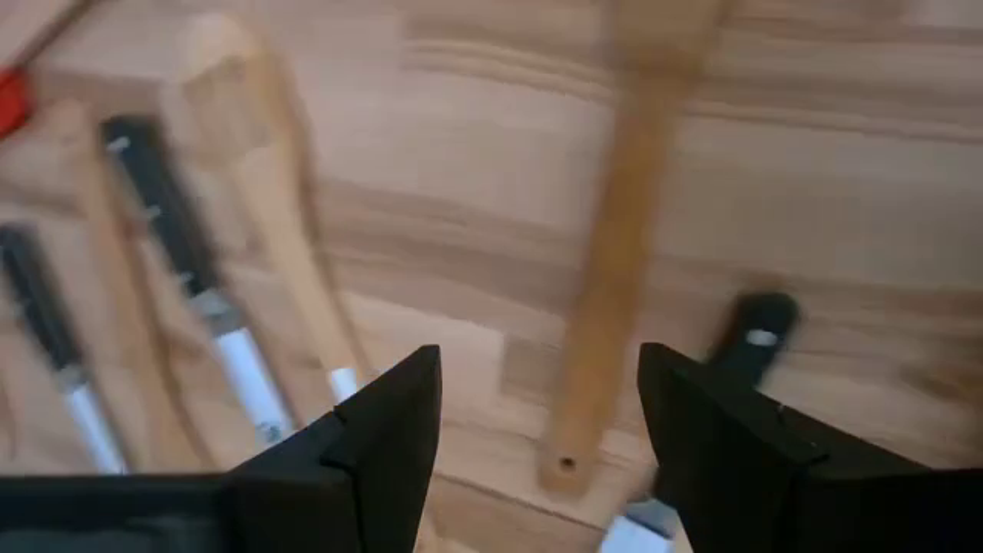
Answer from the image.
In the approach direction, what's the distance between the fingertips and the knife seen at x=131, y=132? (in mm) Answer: 166 mm
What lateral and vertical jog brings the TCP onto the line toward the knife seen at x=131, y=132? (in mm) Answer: Left 200 mm / up 36 mm
